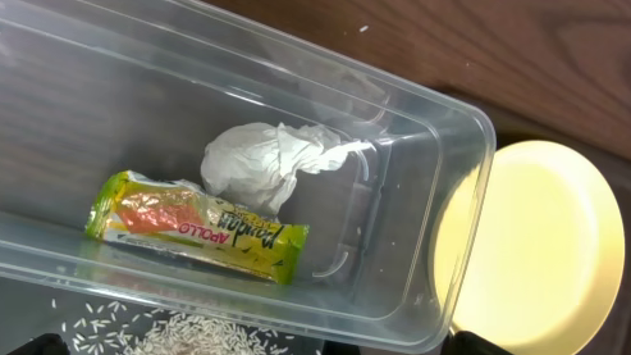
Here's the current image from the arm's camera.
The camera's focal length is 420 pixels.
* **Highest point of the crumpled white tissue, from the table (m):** 0.04
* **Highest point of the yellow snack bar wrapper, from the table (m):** 0.03
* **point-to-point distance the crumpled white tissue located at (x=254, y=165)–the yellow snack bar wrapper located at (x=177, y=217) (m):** 0.06
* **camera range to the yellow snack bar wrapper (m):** 0.26
